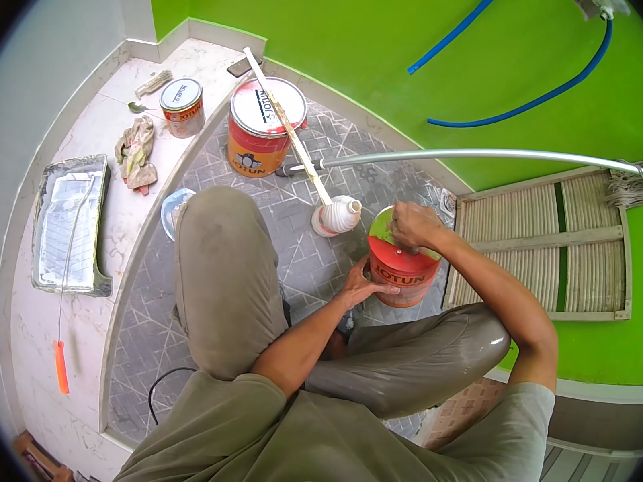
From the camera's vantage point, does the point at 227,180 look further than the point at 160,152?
Yes

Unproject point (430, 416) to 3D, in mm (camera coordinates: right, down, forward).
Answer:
(471, 776, 808)

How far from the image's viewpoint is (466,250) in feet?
1.109

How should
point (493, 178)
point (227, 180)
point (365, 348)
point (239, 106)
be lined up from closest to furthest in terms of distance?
1. point (239, 106)
2. point (365, 348)
3. point (227, 180)
4. point (493, 178)

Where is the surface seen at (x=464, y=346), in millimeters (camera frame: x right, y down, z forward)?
(215, 161, 304)

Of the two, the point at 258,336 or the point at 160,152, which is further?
the point at 160,152

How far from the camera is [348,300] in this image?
1.751ft

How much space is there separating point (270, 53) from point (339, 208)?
1.957 ft

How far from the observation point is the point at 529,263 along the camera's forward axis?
60.7 centimetres

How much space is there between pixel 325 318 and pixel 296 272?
0.872 feet

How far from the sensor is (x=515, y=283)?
0.927ft

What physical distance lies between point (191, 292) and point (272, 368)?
0.529ft

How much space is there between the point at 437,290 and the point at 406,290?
431mm

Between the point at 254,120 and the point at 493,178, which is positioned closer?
the point at 254,120

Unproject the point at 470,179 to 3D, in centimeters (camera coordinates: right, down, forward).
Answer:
(61.2, -25.8, 86.7)

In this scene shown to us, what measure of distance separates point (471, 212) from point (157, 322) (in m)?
1.185

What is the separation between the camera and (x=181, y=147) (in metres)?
0.546

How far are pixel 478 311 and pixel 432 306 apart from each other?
577mm

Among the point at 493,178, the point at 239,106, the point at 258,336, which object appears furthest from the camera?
the point at 493,178

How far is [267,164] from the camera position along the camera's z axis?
0.620m

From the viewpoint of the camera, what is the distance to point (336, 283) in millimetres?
734

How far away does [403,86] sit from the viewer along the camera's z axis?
60.2 cm

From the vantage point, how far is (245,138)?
0.481m
